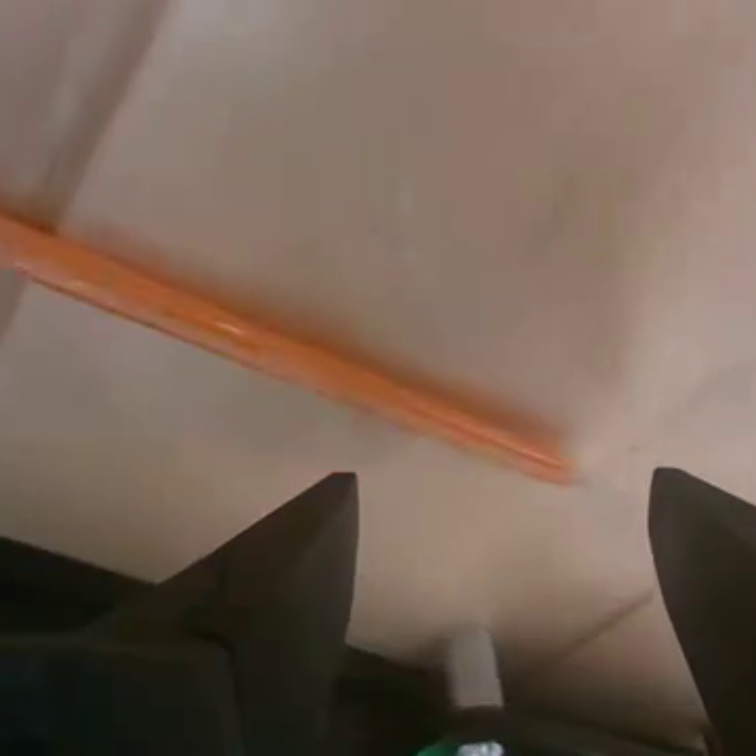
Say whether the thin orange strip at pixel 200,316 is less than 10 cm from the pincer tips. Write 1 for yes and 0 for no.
1

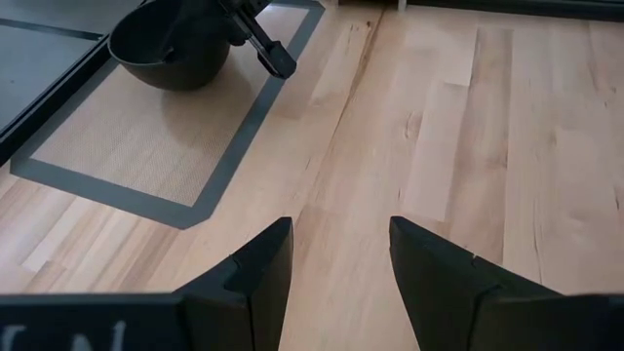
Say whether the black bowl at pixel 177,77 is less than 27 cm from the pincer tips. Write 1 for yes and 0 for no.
0

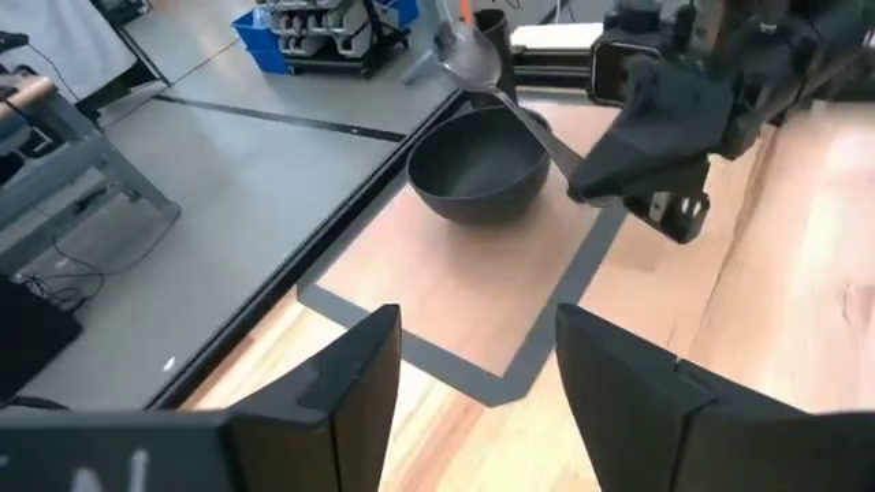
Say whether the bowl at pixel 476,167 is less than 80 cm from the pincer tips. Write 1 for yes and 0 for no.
1

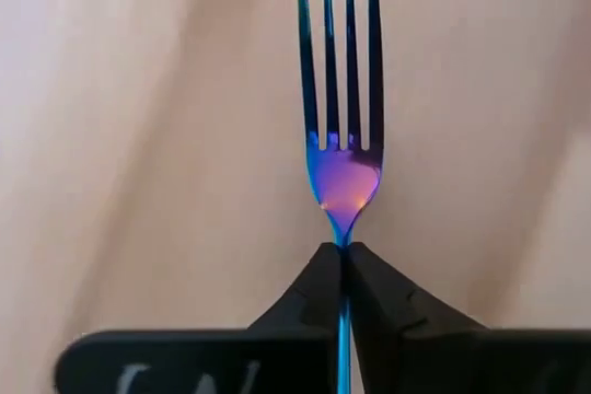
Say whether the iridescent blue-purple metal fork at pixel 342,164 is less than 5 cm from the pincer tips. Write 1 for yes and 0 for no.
1

